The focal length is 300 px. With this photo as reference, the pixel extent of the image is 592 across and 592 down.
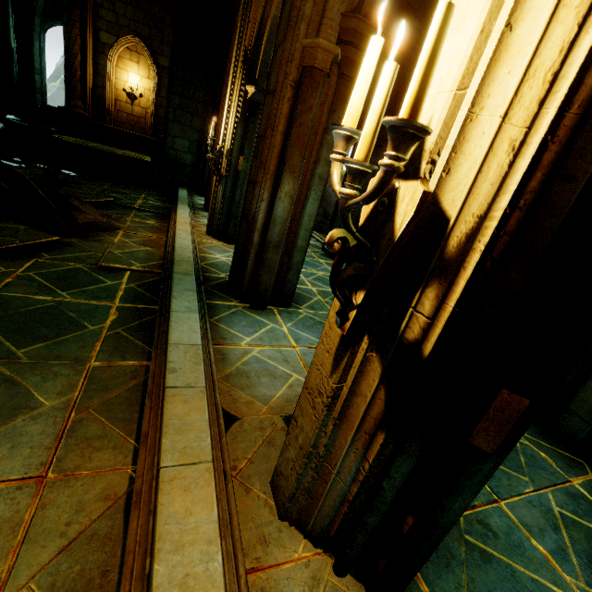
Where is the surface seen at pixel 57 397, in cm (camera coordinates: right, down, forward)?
(-182, 78, 227)

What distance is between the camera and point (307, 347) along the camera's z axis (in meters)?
3.47

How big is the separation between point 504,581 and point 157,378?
8.47 ft

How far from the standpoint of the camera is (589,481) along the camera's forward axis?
2686mm

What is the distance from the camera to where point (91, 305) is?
3.52 metres

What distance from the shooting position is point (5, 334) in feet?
8.95

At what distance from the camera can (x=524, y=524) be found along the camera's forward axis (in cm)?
209

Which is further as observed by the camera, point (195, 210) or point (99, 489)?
point (195, 210)

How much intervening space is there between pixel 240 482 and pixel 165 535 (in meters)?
0.53

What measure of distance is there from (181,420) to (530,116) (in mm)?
2227

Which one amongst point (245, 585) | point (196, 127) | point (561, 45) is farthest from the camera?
point (196, 127)

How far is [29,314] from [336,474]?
3.45 meters

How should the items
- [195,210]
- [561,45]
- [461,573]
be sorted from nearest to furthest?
[561,45]
[461,573]
[195,210]

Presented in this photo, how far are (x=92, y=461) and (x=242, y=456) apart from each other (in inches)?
38.5

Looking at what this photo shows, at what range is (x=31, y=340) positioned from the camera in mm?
2754

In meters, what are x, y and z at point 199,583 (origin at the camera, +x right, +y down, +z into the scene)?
(-0.41, 1.21, 1.24)

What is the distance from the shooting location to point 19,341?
2701 millimetres

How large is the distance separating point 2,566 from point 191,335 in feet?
5.67

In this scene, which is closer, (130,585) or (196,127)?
(130,585)

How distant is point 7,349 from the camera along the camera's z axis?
102 inches

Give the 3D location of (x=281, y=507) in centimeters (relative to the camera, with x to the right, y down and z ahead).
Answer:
(-8, 119, 167)

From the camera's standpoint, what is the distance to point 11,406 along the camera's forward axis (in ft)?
6.89

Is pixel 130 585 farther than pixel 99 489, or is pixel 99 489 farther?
pixel 99 489
